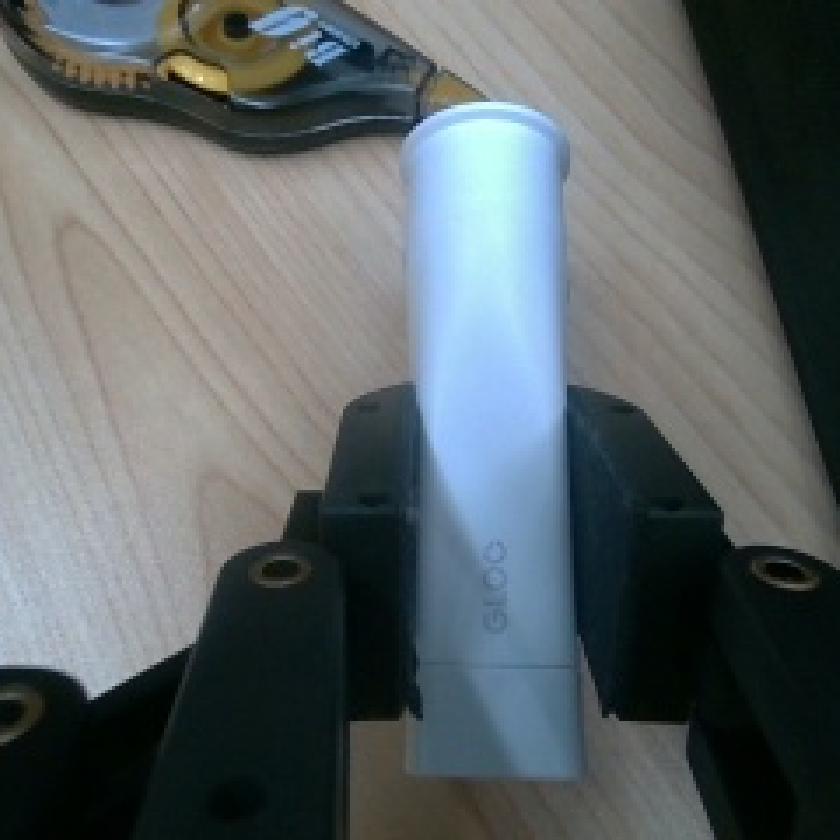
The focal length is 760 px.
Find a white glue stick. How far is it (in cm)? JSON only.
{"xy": [484, 390], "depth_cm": 9.4}
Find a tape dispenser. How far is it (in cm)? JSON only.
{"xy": [236, 54], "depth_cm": 14.3}
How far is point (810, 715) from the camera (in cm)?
5.5
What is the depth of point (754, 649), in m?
0.064
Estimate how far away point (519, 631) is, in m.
0.087
